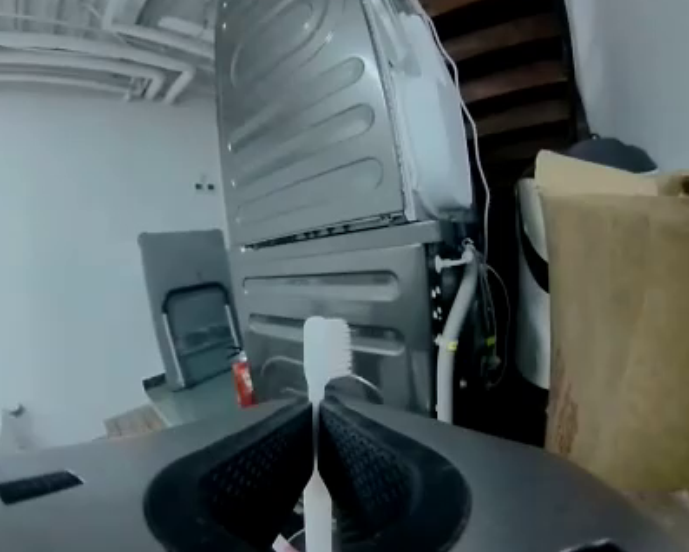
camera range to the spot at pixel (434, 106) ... 36.2cm
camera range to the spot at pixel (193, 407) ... 130.7cm
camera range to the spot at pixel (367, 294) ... 43.1cm
